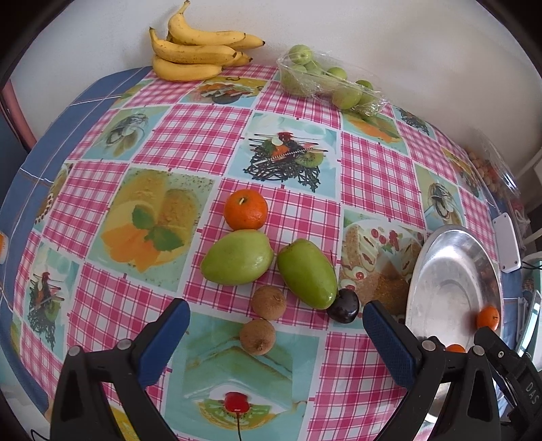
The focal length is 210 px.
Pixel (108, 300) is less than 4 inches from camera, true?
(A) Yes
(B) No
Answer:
B
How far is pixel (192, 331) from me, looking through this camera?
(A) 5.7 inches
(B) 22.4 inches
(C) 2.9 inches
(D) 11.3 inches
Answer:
A
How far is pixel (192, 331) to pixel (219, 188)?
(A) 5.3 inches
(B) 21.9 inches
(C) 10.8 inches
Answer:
A
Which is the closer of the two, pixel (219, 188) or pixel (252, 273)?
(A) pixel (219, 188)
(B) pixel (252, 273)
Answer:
B
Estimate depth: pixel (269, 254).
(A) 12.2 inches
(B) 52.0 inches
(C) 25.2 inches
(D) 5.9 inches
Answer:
D
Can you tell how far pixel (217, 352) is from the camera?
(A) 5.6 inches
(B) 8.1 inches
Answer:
A
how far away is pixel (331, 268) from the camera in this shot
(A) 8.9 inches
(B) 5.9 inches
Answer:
B
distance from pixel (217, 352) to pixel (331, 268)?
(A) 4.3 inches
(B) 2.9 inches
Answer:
A
